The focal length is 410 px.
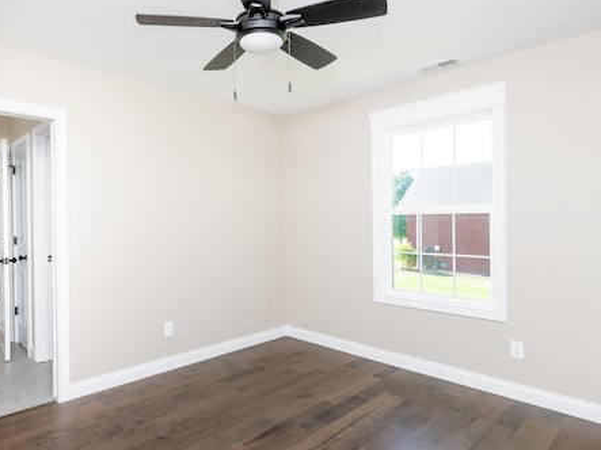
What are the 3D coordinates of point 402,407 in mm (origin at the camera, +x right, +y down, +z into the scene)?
(723, 1329, 3119)

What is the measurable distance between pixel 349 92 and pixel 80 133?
2473mm

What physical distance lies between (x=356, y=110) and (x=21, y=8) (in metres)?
2.94

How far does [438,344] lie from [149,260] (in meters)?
2.63

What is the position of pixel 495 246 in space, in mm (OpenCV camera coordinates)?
(1497, 160, 3390)

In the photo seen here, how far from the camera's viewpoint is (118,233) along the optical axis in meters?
3.32

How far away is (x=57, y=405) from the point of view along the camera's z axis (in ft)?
9.50

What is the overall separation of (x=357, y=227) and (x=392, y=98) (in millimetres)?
1266

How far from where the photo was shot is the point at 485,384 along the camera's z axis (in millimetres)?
3444

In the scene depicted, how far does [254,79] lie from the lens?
11.5 feet

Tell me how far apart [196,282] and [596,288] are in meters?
3.14

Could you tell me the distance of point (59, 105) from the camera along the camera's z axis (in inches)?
116

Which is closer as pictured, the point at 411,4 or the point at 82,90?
the point at 411,4

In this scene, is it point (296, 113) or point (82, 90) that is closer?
point (82, 90)

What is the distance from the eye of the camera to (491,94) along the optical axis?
3.35 meters

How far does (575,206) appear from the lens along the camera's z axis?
306 centimetres

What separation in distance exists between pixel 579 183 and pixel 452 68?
50.6 inches

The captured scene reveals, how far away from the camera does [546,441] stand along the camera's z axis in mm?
2729

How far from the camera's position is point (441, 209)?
12.3ft

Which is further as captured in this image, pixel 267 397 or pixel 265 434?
pixel 267 397

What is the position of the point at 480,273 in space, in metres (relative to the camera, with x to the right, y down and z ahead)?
(1.45, 0.39, 3.55)

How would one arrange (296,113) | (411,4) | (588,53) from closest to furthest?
1. (411,4)
2. (588,53)
3. (296,113)

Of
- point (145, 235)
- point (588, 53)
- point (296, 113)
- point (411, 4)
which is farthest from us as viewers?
point (296, 113)
